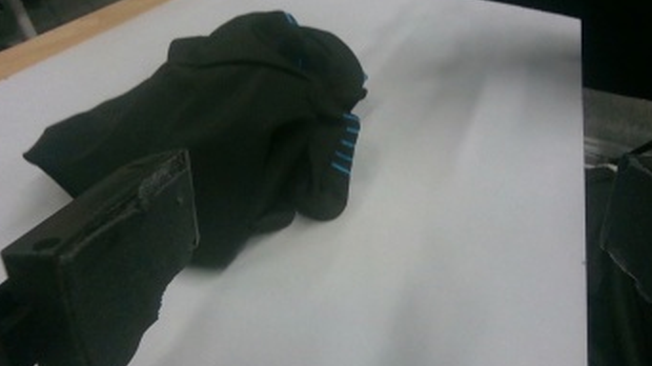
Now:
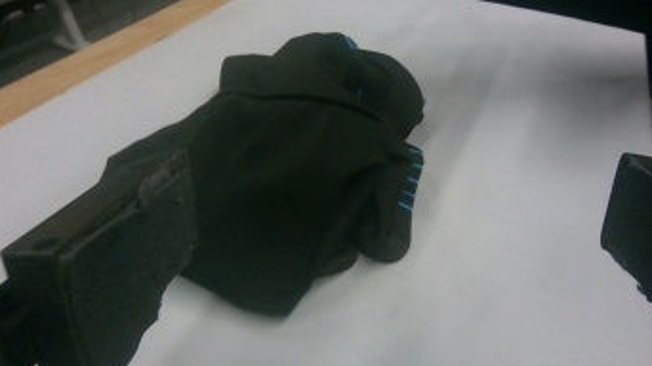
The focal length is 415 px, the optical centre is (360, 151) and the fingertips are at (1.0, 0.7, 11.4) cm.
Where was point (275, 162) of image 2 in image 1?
[208, 121]
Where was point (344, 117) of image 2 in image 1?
[275, 78]
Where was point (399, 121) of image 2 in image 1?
[339, 93]
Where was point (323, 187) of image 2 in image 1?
[251, 140]
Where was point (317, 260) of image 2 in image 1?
[250, 212]
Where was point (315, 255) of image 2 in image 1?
[249, 208]
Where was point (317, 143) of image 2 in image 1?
[247, 101]
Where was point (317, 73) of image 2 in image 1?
[253, 42]
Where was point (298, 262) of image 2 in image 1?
[232, 214]
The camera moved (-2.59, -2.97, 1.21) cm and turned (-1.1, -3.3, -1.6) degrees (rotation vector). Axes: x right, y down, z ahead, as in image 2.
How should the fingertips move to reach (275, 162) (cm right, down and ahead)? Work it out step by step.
Match in image 1: (208, 121)
Lens distortion: small
With the camera's turn undone = (208, 121) rotated by (1.1, 3.3, 1.6) degrees = (235, 110)
Disparity in y = 110 - 162 = -52 px
Pixels from centre = 110 - 151 = -41 px
Depth = (focal length * move down - pixels from centre * move ahead) / disparity = (415 * (-2.97) - (-41) * 1.21) / (-52) = (-1232.55 - (-49.61)) / (-52) = -1182.94 / (-52) = 22.7 cm
Right of the camera = (x - centre x) * depth / focal length = (275 - 360) * 22.7 / 415 = -4.6 cm
Down from the camera = (y - centre y) * depth / focal length = (162 - 151) * 22.7 / 415 = 0.6 cm
From the fingertips = (right, down, depth) - fingertips = (-4.6, 0.6, 22.7) - (1.0, 0.7, 11.4) = (-5.6, -0.1, 11.3) cm
Between the fingers? no
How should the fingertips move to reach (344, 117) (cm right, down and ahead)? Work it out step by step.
Match in image 1: (275, 78)
Lens distortion: small
With the camera's turn undone = (275, 78) rotated by (1.1, 3.3, 1.6) degrees = (302, 69)
Disparity in y = 69 - 117 = -48 px
Pixels from centre = 69 - 151 = -82 px
Depth = (focal length * move down - pixels from centre * move ahead) / disparity = (415 * (-2.97) - (-82) * 1.21) / (-48) = (-1232.55 - (-99.22)) / (-48) = -1133.33 / (-48) = 23.6 cm
Right of the camera = (x - centre x) * depth / focal length = (344 - 360) * 23.6 / 415 = -0.9 cm
Down from the camera = (y - centre y) * depth / focal length = (117 - 151) * 23.6 / 415 = -1.9 cm
From the fingertips = (right, down, depth) - fingertips = (-0.9, -1.9, 23.6) - (1.0, 0.7, 11.4) = (-1.9, -2.6, 12.2) cm
Between the fingers? no
